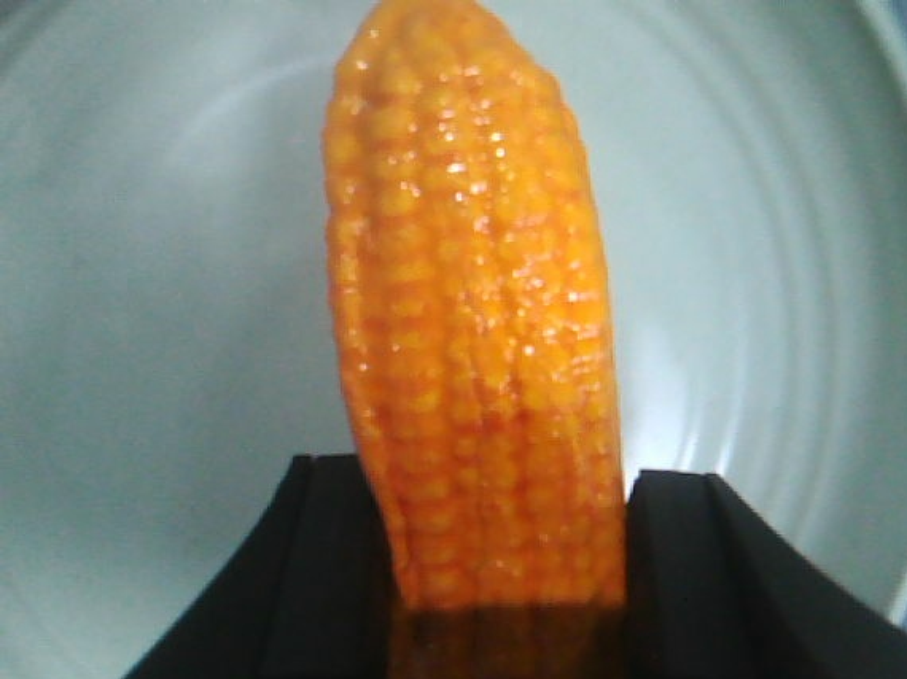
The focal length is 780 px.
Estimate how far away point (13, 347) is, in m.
0.135
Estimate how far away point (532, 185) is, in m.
0.094
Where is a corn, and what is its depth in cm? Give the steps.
Position in the image: (468, 279)
Endpoints: (334, 315), (607, 294)
Size in the image = √((607 − 334)² + (315 − 294)²) = 274 px
Real size ≈ 3.4 cm
Depth = focal length × real size ÷ size in the image = 780 × 3.4 ÷ 274 = 9.7 cm
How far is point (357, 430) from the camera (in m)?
0.096
